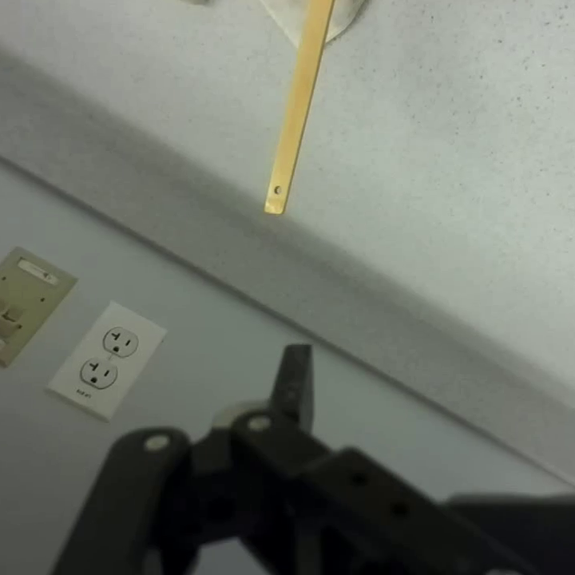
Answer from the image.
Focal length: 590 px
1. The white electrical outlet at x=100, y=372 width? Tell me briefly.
It measures about 2.6 inches.
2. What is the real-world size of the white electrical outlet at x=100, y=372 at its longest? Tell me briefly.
Approximately 4.2 inches.
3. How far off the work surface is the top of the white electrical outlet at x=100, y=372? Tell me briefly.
Its top is 11.1 inches up.
